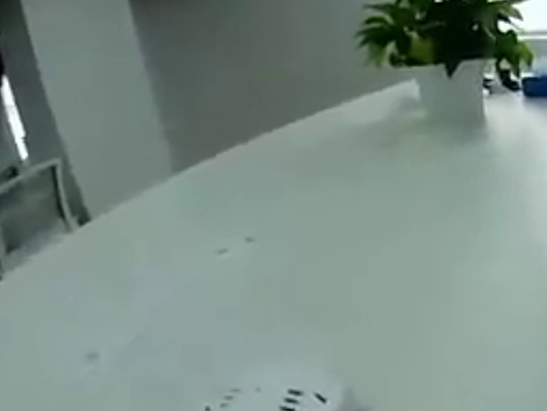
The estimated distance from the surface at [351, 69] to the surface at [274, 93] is 0.61 m.
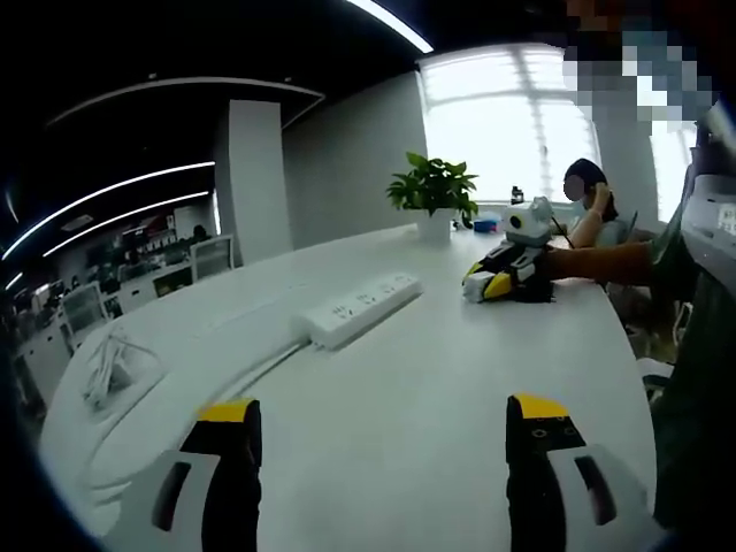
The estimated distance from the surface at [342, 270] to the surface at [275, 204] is 2.71 m.
